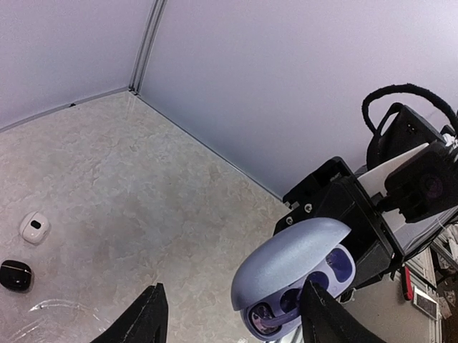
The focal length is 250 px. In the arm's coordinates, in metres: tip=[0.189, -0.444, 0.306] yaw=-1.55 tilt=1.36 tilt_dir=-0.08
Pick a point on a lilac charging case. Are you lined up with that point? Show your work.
Lilac charging case: pixel (304, 251)
Spot straight below the gripper: (232, 296)
Gap right in the picture ≈ 0.019 m
Gap up in the picture ≈ 0.011 m
Picture right, in the arm's axes = (cos(yaw), sin(yaw)) = (cos(-1.55), sin(-1.55)) = (0.021, -1.000)
Picture up, in the arm's axes = (-sin(yaw), cos(yaw)) = (1.000, 0.021)
Move = gap right · picture right + gap up · picture up = 0.019 · (0.021, -1.000) + 0.011 · (1.000, 0.021) = (0.011, -0.019) m
Target = tip + move = (0.189, -0.444) + (0.011, -0.019) = (0.200, -0.463) m
Distance to move = √(0.011² + (-0.019)²) = 0.022 m
Lined up (within 0.02 m)? 0.022 ≥ 0.02, so no
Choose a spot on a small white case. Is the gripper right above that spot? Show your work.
Small white case: pixel (33, 228)
Spot straight below the gripper: (232, 296)
Gap right in the picture ≈ -0.223 m
Gap up in the picture ≈ 0.149 m
Picture right, in the arm's axes = (cos(yaw), sin(yaw)) = (cos(-1.55), sin(-1.55)) = (0.021, -1.000)
Picture up, in the arm's axes = (-sin(yaw), cos(yaw)) = (1.000, 0.021)
Move = gap right · picture right + gap up · picture up = -0.223 · (0.021, -1.000) + 0.149 · (1.000, 0.021) = (0.144, 0.226) m
Target = tip + move = (0.189, -0.444) + (0.144, 0.226) = (0.333, -0.218) m
Distance to move = √(0.144² + 0.226²) = 0.268 m
Lined up (within 0.02 m)? 0.268 ≥ 0.02, so no
